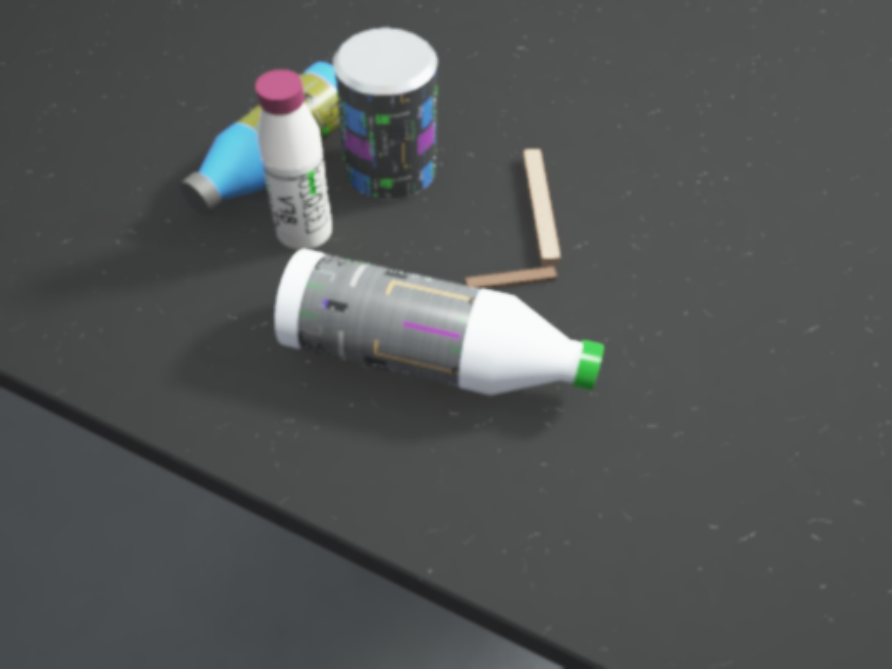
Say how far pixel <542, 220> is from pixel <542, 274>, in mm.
50

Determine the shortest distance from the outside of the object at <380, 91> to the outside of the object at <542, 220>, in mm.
73

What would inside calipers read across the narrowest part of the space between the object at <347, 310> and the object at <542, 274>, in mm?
36

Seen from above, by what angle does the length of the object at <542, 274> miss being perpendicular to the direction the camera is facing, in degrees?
10

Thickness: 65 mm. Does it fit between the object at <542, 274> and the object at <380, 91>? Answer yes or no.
yes

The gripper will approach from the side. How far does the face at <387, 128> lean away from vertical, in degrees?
0

